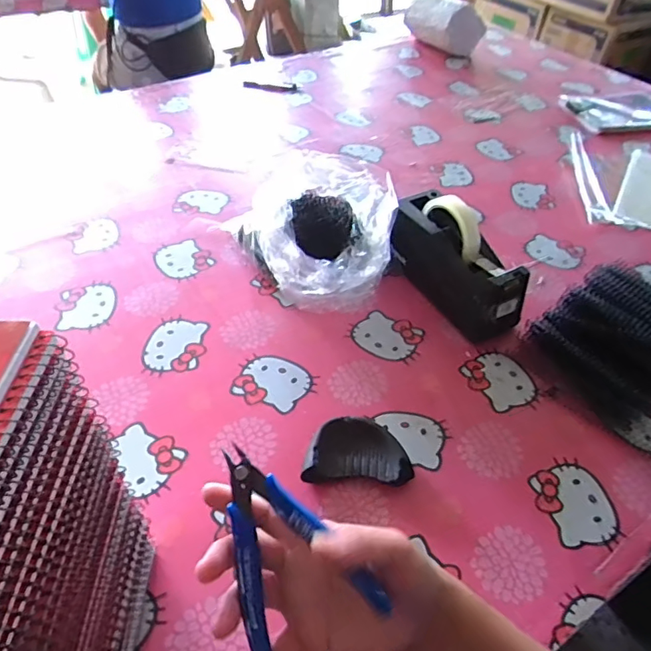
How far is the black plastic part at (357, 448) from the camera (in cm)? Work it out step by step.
Opposite edges: (301, 472), (414, 475)
Physical size ~ 11.5 cm
Apparent size = sqrt((414 - 301)**2 + (475 - 472)**2) = 113 px
Focal length ~ 510 px
Distance from the camera = focal length * physical size / apparent size = 510 * 11.5 / 113 = 51.9 cm
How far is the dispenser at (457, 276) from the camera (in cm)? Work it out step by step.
Opposite edges: (400, 201), (516, 325)
Physical size ~ 22.1 cm
Apparent size = sqrt((516 - 400)**2 + (325 - 201)**2) = 170 px
Distance from the camera = focal length * physical size / apparent size = 510 * 22.1 / 170 = 66.3 cm
